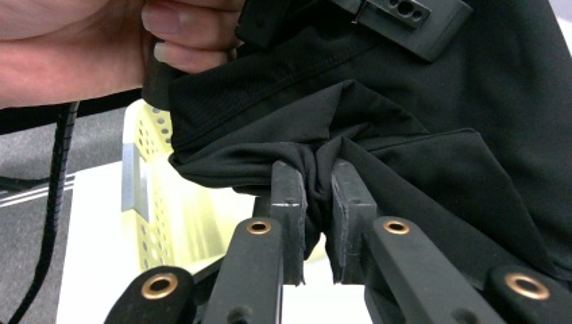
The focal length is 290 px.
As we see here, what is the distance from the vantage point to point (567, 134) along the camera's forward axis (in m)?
0.097

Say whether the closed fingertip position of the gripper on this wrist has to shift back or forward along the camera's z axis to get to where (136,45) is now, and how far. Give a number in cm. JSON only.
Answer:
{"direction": "forward", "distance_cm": 4.0}

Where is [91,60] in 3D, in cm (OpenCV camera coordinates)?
(-9.3, -4.8, 13.8)

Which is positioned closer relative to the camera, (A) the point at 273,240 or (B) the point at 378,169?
(A) the point at 273,240

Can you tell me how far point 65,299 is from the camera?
0.266 m

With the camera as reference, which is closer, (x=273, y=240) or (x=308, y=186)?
(x=273, y=240)

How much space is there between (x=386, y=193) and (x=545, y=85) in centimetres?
6.4

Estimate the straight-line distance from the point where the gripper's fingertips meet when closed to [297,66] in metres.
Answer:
0.053

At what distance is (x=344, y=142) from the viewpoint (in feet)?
0.338

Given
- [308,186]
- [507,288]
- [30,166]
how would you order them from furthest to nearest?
[30,166] > [308,186] > [507,288]

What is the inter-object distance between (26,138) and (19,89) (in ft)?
5.406

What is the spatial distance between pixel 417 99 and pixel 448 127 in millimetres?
17

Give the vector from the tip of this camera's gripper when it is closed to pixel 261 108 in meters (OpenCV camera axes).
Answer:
(-0.020, -0.030, 0.020)

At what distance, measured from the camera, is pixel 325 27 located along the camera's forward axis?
13.0cm

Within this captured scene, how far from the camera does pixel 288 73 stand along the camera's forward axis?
0.132m

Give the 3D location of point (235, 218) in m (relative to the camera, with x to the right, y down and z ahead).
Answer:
(-0.054, 0.061, 0.316)

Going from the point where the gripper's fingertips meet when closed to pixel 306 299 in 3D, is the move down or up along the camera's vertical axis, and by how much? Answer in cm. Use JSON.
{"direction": "down", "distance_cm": 11.5}

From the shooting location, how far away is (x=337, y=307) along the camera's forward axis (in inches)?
10.03

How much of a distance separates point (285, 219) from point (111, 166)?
359mm

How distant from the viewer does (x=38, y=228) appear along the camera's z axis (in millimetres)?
1055

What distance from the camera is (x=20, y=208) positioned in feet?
3.645

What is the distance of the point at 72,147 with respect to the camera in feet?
4.313

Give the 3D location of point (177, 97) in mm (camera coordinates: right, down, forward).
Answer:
(-47, -28, 129)

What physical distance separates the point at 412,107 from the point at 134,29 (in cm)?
13.9

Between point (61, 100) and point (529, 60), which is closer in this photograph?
point (529, 60)

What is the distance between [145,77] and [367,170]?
130 millimetres

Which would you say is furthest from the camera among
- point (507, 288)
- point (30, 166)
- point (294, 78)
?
point (30, 166)
